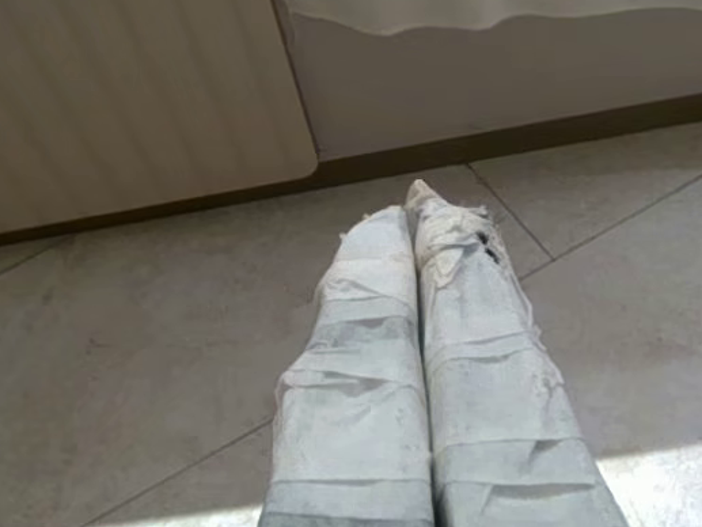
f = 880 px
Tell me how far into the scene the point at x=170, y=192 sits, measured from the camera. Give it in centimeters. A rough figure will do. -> Depth: 88 centimeters.
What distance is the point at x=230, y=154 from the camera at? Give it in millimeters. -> The depth is 845 millimeters.
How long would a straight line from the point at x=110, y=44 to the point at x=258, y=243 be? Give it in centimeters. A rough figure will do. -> Approximately 26 centimeters.
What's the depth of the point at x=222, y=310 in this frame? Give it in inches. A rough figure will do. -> Roughly 34 inches from the viewpoint.
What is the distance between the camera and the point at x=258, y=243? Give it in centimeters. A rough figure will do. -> 90 centimeters or so.
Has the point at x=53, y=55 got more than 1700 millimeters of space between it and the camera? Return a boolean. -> False
